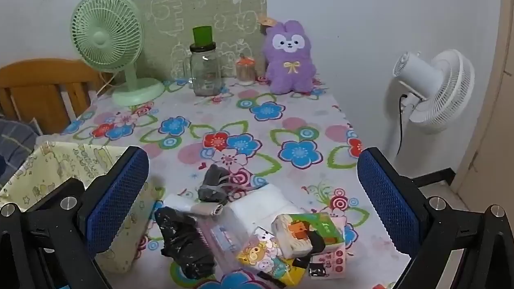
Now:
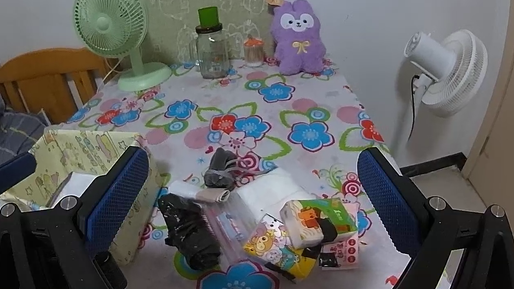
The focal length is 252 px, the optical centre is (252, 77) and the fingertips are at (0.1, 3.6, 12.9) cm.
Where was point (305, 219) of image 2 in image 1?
[295, 232]
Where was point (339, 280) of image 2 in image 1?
[328, 288]
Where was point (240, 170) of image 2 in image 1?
[232, 186]
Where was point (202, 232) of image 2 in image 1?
[197, 243]
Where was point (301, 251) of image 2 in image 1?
[291, 261]
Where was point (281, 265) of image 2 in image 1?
[272, 274]
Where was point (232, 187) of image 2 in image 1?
[225, 201]
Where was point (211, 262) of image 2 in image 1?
[205, 272]
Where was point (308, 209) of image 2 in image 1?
[298, 223]
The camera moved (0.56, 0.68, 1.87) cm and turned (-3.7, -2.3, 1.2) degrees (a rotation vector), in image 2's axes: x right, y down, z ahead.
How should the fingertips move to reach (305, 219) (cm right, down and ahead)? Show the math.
Match in image 1: (295, 232)
Lens distortion: too large to triangulate
Depth: about 21.8 cm
Right of the camera: about 5.2 cm
Down from the camera: about 14.2 cm
From the fingertips = (right, down, depth) - fingertips = (5.2, 14.2, 21.8) - (0.1, 3.6, 12.9) = (5.1, 10.6, 8.9) cm
Between the fingers? no
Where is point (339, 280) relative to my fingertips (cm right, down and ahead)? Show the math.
Match in image 1: (328, 288)
Lens distortion: too large to triangulate
Depth: about 18.5 cm
Right of the camera: about 9.0 cm
Down from the camera: about 21.1 cm
From the fingertips = (right, down, depth) - fingertips = (9.0, 21.1, 18.5) - (0.1, 3.6, 12.9) = (8.9, 17.5, 5.6) cm
Between the fingers? no
